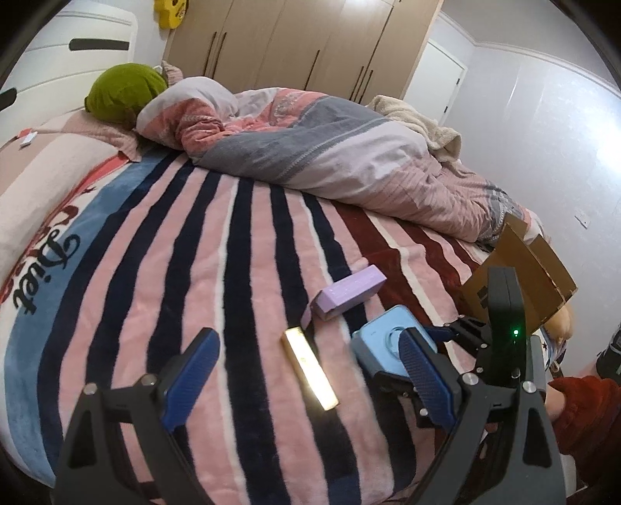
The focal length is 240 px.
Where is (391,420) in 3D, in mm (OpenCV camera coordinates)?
(82, 158, 190)

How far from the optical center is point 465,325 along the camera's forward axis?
23.1 centimetres

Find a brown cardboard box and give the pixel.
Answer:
(524, 282)

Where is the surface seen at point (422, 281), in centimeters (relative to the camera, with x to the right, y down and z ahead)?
(18.9, 3.0, 36.6)

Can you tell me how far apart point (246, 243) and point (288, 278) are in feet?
0.259

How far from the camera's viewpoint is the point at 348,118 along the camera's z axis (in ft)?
1.730

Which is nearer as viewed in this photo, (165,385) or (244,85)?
(165,385)

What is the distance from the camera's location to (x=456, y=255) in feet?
1.578

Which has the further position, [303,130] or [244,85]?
[244,85]

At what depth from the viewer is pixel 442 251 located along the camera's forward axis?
0.464 metres

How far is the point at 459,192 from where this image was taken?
0.639 m

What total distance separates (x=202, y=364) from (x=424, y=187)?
1.801 feet

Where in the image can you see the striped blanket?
(175,253)

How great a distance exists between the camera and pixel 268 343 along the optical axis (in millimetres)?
220

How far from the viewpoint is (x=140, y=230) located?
26.8 cm

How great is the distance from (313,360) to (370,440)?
3.92 inches

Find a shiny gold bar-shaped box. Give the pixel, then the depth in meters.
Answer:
(311,369), 0.203 meters

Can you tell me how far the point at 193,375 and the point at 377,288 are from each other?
0.242 m

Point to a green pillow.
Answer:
(124, 91)

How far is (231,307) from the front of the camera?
0.237 metres

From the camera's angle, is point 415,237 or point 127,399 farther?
point 415,237
